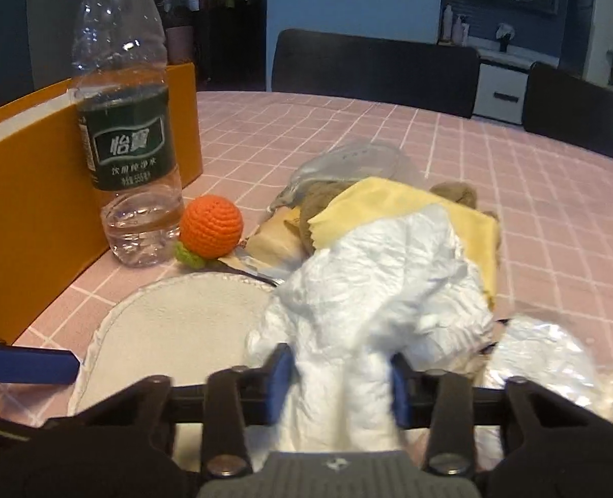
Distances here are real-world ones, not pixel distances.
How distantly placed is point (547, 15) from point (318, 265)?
2520 mm

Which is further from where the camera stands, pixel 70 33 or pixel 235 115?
pixel 70 33

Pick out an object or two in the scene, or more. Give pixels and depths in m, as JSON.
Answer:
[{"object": "crumpled white cloth", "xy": [380, 288], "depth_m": 0.125}]

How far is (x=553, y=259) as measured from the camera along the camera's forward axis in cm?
26.3

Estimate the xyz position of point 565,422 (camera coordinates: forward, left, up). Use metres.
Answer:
(0.060, -0.054, -0.036)

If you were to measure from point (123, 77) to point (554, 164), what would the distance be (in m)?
0.517

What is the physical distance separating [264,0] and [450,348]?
4130 mm

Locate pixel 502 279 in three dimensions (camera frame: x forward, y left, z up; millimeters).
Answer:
(245, -139, -21)

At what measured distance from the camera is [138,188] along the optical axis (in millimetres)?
223

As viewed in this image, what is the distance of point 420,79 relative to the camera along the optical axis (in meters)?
0.635

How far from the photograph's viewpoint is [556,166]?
1.429 feet

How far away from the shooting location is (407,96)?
0.650m

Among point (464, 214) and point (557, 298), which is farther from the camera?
point (557, 298)

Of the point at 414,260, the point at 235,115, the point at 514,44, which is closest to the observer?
the point at 414,260

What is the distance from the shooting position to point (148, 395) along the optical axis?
0.081 metres

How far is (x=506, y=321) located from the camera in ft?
0.691

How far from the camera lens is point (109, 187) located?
21.7 cm

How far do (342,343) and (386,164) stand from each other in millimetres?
157
